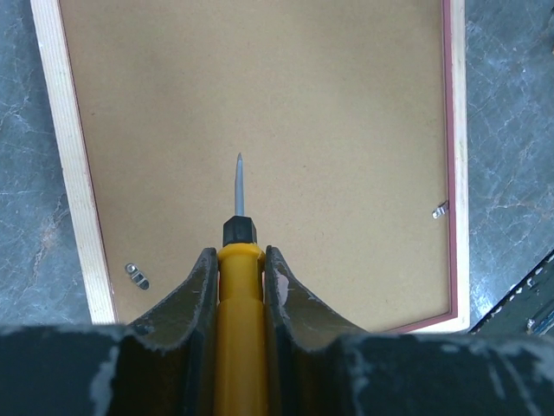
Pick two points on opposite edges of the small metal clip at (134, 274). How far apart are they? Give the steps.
Physical span ≈ 2.4 cm
Opposite edges: (126, 264), (147, 288)
Apparent span = sqrt((147 - 126)^2 + (288 - 264)^2) = 32 px
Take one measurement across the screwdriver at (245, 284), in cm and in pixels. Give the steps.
Physical span ≈ 1.1 cm
Opposite edges: (219, 284), (261, 284)
Apparent span = 261 - 219 = 42 px
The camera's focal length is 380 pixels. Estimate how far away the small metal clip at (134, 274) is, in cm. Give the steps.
Distance = focal length * physical span / apparent span = 380 * 2.4 / 32 = 28.5 cm
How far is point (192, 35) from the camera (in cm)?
26.7
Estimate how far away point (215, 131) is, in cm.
28.0
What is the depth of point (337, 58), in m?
0.301
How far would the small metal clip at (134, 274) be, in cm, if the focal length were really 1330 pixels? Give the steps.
Distance = focal length * physical span / apparent span = 1330 * 2.4 / 32 = 99.8 cm
